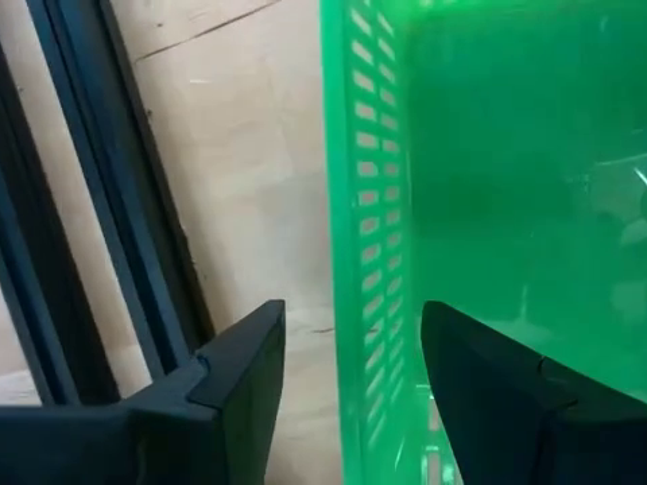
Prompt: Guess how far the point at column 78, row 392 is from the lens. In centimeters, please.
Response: about 18.4cm

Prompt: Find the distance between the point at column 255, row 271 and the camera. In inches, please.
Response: about 6.8in

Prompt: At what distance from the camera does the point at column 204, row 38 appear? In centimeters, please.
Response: about 16.3cm

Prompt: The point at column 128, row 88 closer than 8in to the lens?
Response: yes

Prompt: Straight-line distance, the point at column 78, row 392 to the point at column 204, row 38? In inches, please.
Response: about 6.1in

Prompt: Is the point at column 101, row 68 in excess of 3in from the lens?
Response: yes

